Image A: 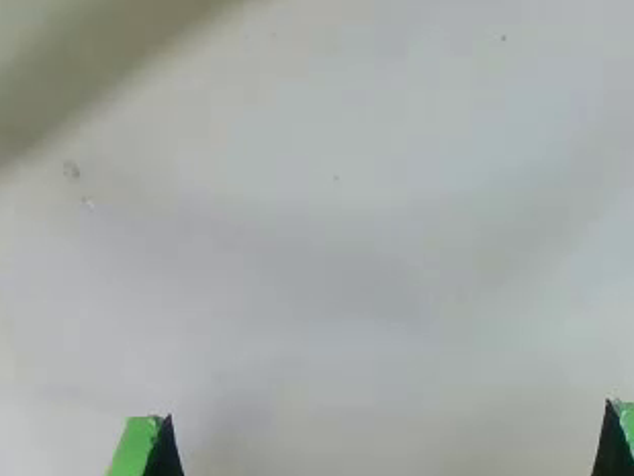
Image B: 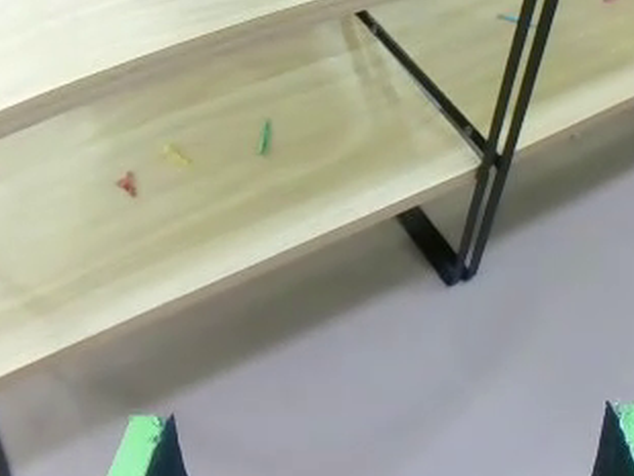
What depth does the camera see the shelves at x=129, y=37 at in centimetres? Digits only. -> 30.6
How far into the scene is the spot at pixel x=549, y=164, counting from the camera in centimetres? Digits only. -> 74.2
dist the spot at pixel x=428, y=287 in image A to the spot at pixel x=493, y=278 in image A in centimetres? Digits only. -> 2.1
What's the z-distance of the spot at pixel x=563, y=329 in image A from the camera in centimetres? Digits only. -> 22.1
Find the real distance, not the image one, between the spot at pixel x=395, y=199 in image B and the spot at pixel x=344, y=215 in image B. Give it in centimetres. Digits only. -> 3.9
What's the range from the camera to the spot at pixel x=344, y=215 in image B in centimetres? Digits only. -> 48.4
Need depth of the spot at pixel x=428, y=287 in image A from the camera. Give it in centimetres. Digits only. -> 22.7
